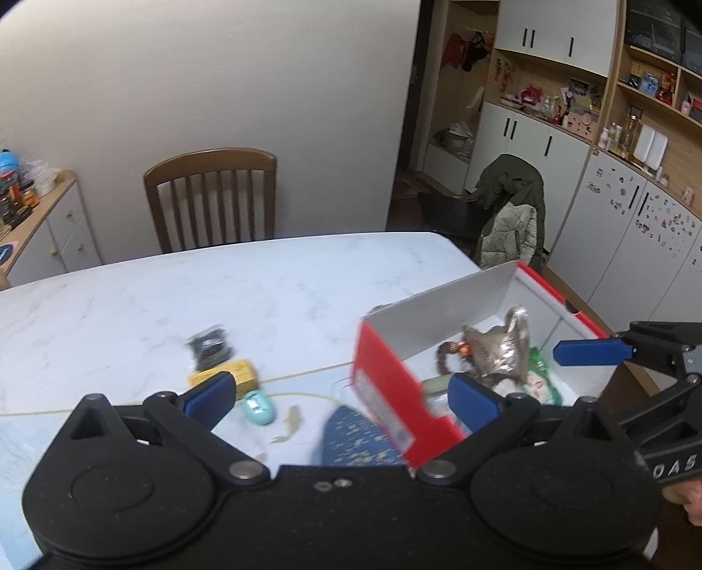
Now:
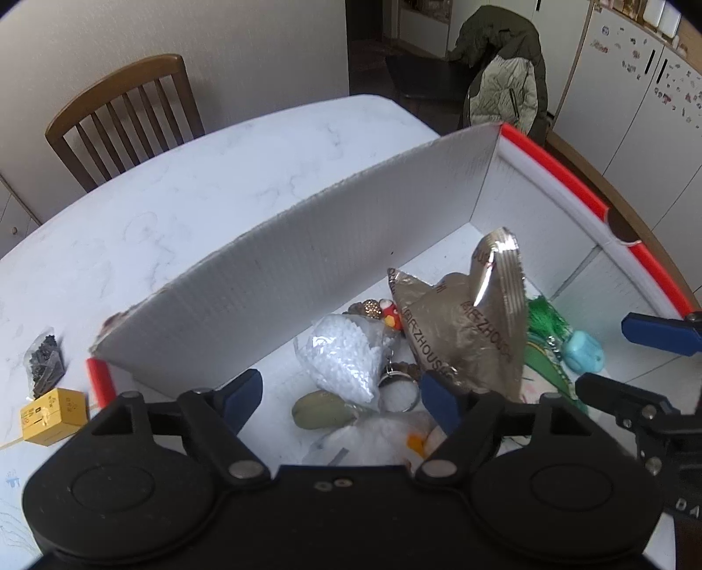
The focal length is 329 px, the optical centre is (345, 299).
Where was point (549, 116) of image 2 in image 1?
[545, 252]
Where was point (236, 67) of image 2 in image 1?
[306, 179]
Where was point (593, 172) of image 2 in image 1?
[578, 301]
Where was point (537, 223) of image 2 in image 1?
[531, 311]
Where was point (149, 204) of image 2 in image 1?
[297, 269]
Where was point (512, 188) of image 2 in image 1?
[520, 294]
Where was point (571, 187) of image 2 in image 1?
[549, 290]
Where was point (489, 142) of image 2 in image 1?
[511, 271]
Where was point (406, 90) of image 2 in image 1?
[433, 225]
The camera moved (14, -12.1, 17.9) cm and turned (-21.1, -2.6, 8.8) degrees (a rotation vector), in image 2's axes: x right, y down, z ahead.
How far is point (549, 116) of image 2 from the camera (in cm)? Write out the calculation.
Same point in image 1: (545, 252)
Lens distortion: too large to triangulate
Depth by eye ≈ 137.7 cm
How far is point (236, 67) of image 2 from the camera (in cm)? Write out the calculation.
Same point in image 1: (306, 179)
Lens distortion: too large to triangulate
Depth by eye ≈ 79.8 cm
